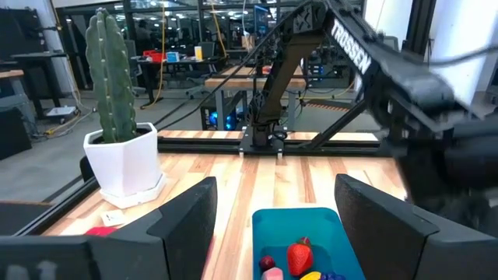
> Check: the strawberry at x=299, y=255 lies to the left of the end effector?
no
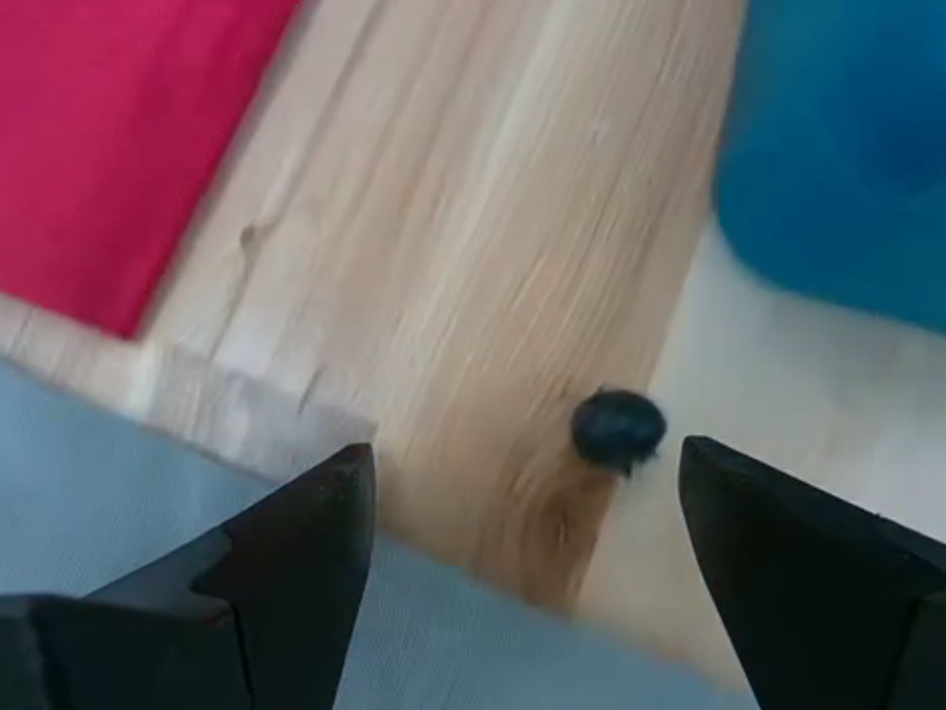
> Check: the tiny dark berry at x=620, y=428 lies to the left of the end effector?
no
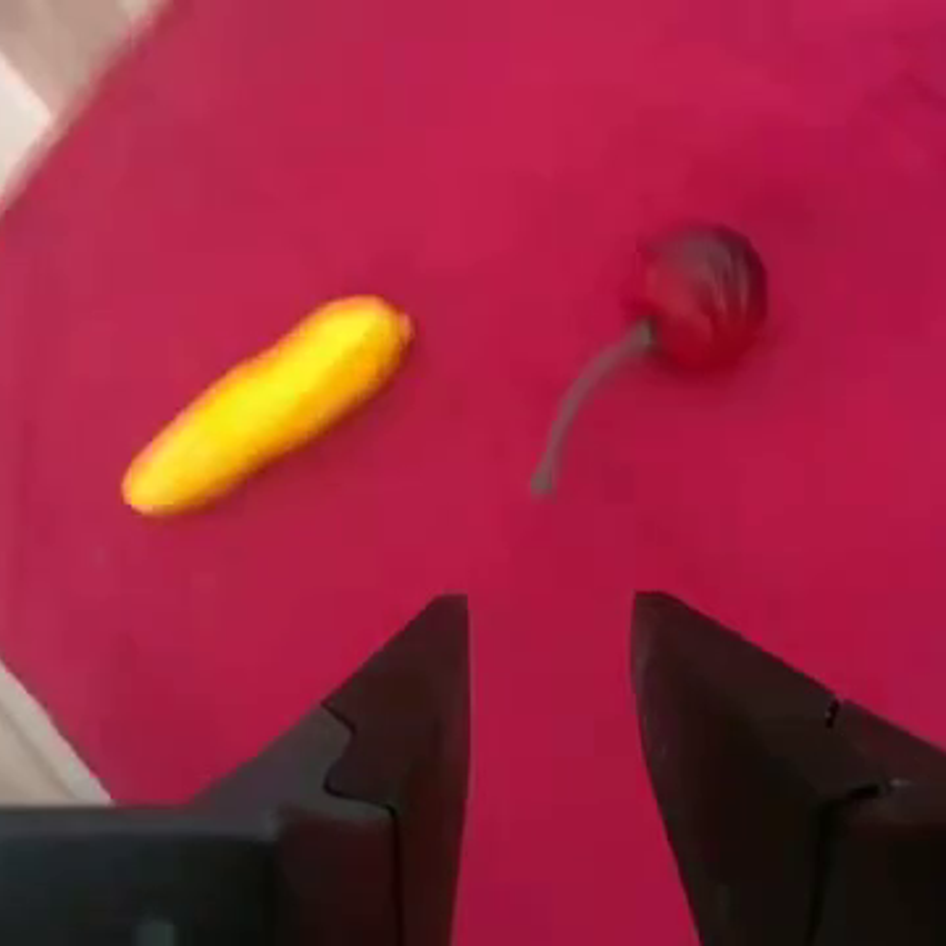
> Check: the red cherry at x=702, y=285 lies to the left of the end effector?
no
